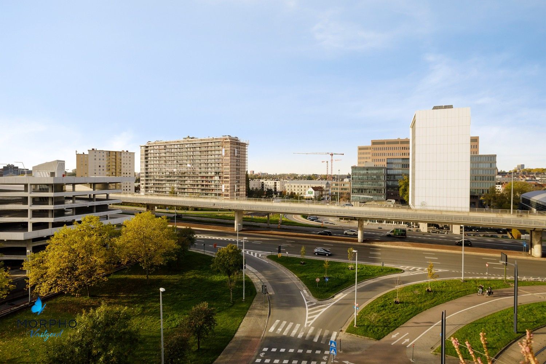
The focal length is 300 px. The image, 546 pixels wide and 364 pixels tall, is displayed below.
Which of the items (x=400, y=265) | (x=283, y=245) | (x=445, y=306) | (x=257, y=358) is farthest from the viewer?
(x=283, y=245)

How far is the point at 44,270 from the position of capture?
1203 inches

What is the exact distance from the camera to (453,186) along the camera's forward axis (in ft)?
229

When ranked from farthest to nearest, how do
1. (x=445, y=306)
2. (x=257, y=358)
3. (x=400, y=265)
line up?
1. (x=400, y=265)
2. (x=445, y=306)
3. (x=257, y=358)

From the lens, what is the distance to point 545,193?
258 feet

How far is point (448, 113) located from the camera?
69.0 meters

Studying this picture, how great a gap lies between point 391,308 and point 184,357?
1975cm

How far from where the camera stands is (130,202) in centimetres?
7588

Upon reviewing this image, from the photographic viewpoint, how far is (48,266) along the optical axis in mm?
30562

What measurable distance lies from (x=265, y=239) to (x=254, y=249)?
8387 mm

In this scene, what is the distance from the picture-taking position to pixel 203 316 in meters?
23.6

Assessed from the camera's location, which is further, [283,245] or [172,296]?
[283,245]

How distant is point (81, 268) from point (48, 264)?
3094 mm

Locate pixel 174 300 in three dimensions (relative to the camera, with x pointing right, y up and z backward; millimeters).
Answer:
(-10618, -12816, -32406)

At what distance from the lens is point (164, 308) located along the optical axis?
30484 mm

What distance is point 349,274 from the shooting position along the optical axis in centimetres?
3938

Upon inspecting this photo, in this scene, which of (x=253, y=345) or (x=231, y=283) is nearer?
(x=253, y=345)

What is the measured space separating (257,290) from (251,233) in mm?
30644

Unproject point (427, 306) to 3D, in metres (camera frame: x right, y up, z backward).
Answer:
(15.52, -12.51, -30.25)

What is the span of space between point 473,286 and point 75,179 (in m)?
56.0

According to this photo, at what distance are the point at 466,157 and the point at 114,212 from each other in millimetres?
74671

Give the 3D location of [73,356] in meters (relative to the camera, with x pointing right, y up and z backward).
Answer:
(-11.27, -9.83, -16.97)

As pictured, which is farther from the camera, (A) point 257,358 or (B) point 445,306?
(B) point 445,306
